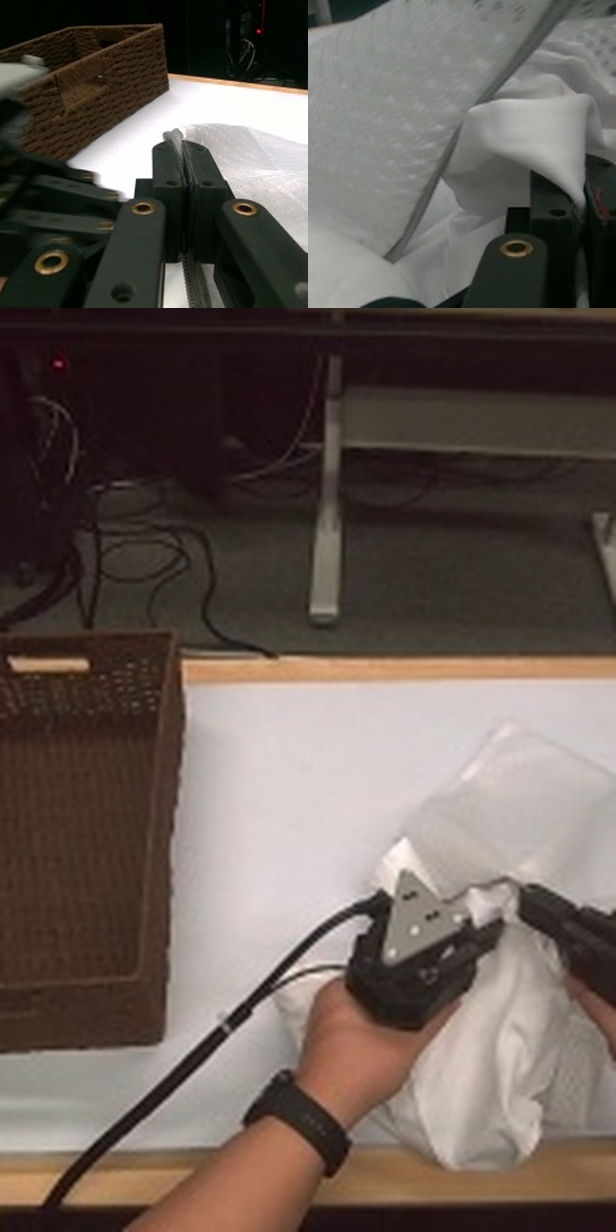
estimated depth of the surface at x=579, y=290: 3.1in.
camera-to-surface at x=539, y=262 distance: 2.6in.
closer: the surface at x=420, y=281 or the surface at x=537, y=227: The surface at x=537, y=227.
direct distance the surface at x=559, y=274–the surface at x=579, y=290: 0.3in.
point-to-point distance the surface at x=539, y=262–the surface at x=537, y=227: 0.5in.
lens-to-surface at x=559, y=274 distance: 3.0in.
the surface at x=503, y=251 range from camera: 2.7in.
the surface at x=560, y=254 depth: 3.0in.
